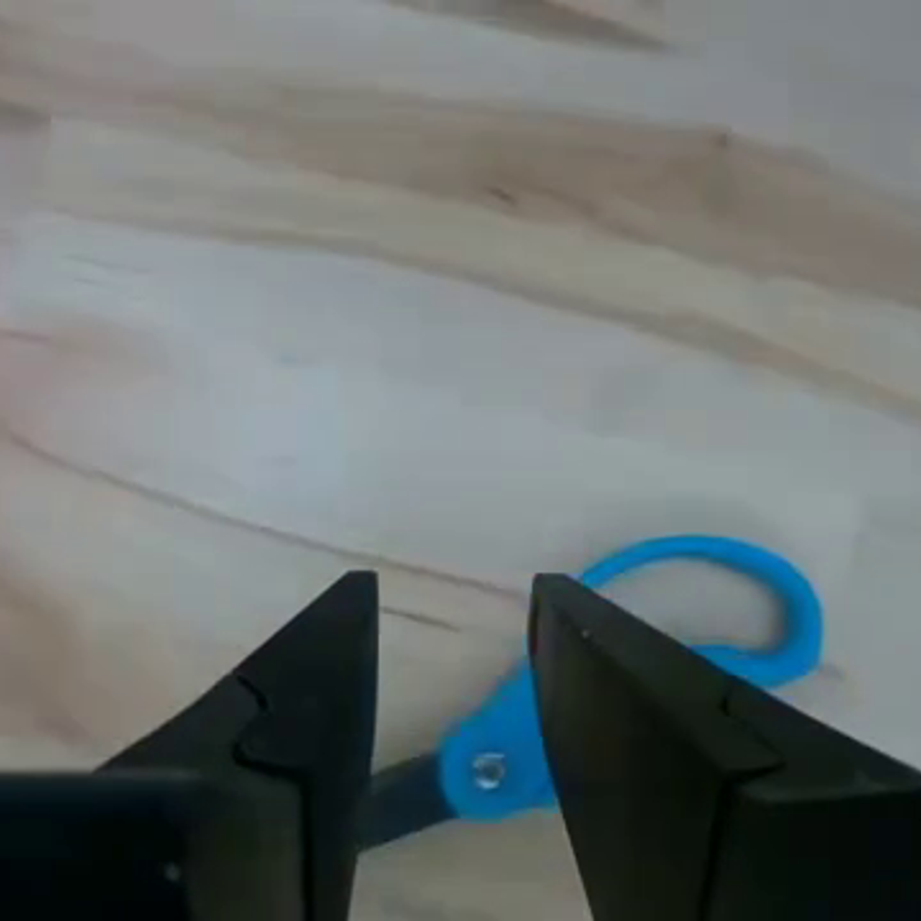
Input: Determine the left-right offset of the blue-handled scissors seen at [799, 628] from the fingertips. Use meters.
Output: 0.071 meters right
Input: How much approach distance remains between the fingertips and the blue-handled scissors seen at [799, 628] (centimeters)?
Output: about 4.4 centimeters
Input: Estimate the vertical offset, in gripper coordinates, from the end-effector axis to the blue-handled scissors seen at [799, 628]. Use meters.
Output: 0.031 meters down
